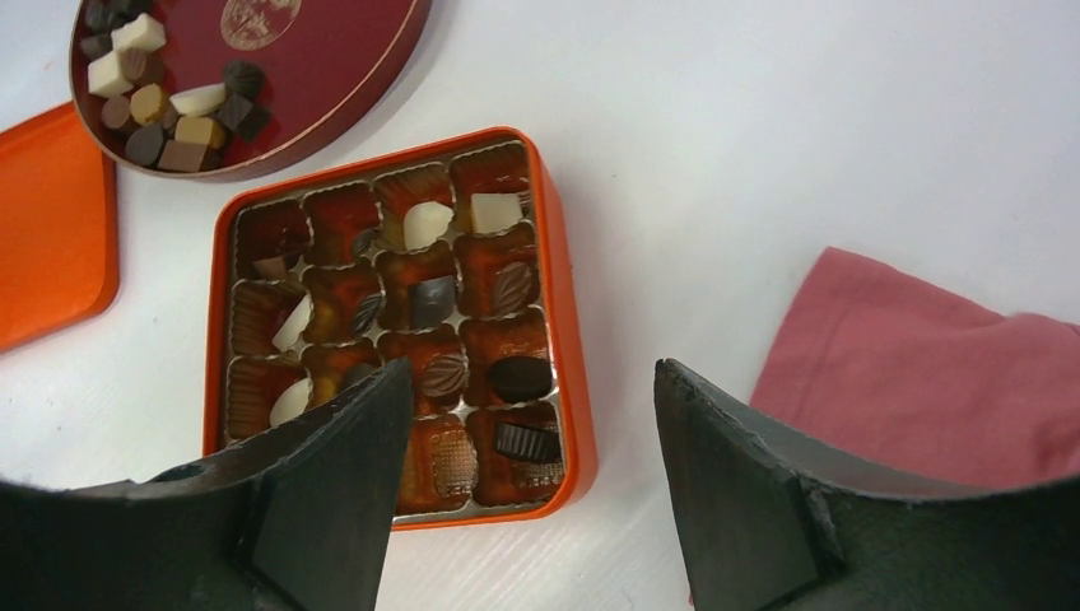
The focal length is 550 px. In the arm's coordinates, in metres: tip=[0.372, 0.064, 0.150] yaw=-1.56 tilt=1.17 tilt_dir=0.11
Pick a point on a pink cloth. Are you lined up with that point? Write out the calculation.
Pink cloth: at (927, 382)
Going straight down, the gripper lands at: (587, 407)
Gap right in the picture ≈ 0.151 m
Gap up in the picture ≈ 0.010 m
Picture right, in the arm's axes = (cos(yaw), sin(yaw)) = (cos(-1.56), sin(-1.56)) = (0.011, -1.000)
Picture up, in the arm's axes = (-sin(yaw), cos(yaw)) = (1.000, 0.011)
Move = gap right * picture right + gap up * picture up = 0.151 * (0.011, -1.000) + 0.010 * (1.000, 0.011) = (0.012, -0.151) m
Goal = tip + move = (0.372, 0.064) + (0.012, -0.151) = (0.384, -0.087) m
Length of the move = sqrt(0.012^2 + (-0.151)^2) = 0.151 m
Lined up (within 0.02 m)? 0.151 >= 0.02, so no
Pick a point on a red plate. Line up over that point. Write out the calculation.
Red plate: at (327, 45)
Going straight down, the gripper lands at: (587, 407)
Gap right in the picture ≈ -0.182 m
Gap up in the picture ≈ 0.258 m
Picture right, in the arm's axes = (cos(yaw), sin(yaw)) = (cos(-1.56), sin(-1.56)) = (0.011, -1.000)
Picture up, in the arm's axes = (-sin(yaw), cos(yaw)) = (1.000, 0.011)
Move = gap right * picture right + gap up * picture up = -0.182 * (0.011, -1.000) + 0.258 * (1.000, 0.011) = (0.256, 0.185) m
Goal = tip + move = (0.372, 0.064) + (0.256, 0.185) = (0.628, 0.249) m
Length of the move = sqrt(0.256^2 + 0.185^2) = 0.316 m
Lined up to begin with (within 0.02 m)? 0.316 >= 0.02, so no
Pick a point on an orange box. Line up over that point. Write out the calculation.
Orange box: at (312, 257)
Going straight down, the gripper lands at: (587, 407)
Gap right in the picture ≈ -0.146 m
Gap up in the picture ≈ 0.082 m
Picture right, in the arm's axes = (cos(yaw), sin(yaw)) = (cos(-1.56), sin(-1.56)) = (0.011, -1.000)
Picture up, in the arm's axes = (-sin(yaw), cos(yaw)) = (1.000, 0.011)
Move = gap right * picture right + gap up * picture up = -0.146 * (0.011, -1.000) + 0.082 * (1.000, 0.011) = (0.080, 0.147) m
Goal = tip + move = (0.372, 0.064) + (0.080, 0.147) = (0.452, 0.211) m
Length of the move = sqrt(0.080^2 + 0.147^2) = 0.167 m
Lined up to begin with (within 0.02 m)? 0.167 >= 0.02, so no
